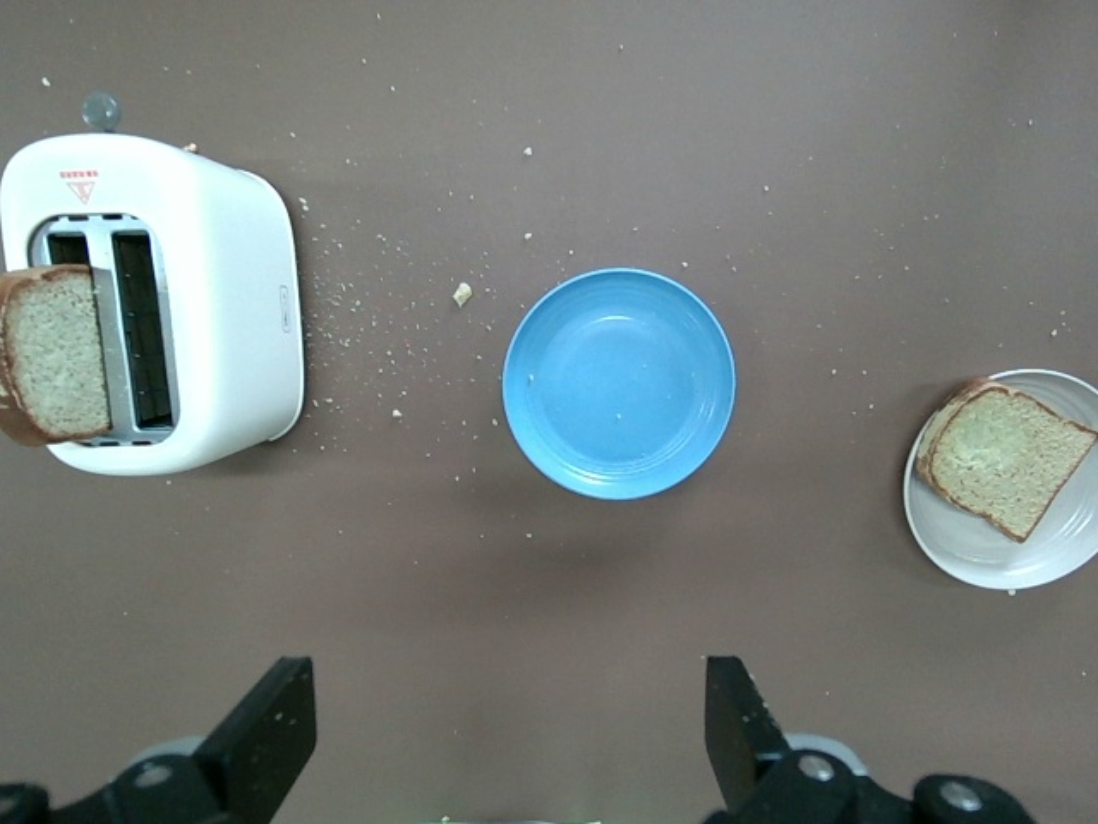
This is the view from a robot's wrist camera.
Operator: Considering only the image's vertical axis, to reach the blue plate at <620, 368>, which way does the toaster need to move?
Robot: down
Operator: Determine if the blue plate at <620, 368> sits right or left of the toaster in the picture.
Robot: right
Operator: Compared with 0.12 m, is the blue plate at <620, 368> wider?
Robot: yes
